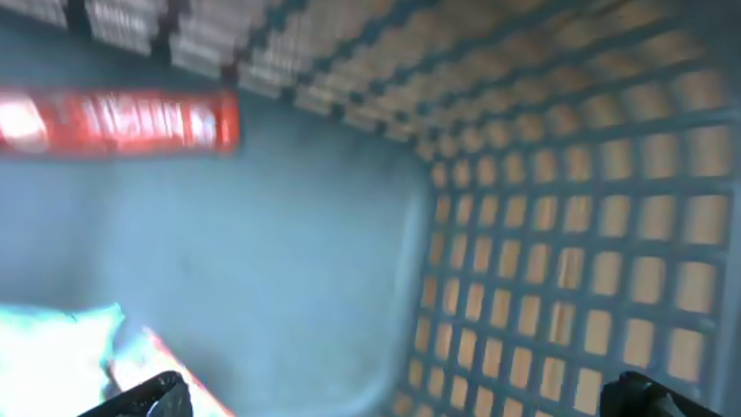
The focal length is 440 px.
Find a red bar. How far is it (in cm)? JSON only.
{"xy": [91, 125], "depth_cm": 22.6}
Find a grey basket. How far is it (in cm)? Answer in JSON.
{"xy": [589, 115], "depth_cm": 24.3}
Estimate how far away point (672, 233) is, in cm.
23.3
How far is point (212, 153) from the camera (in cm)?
27.2
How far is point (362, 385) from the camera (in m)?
0.353
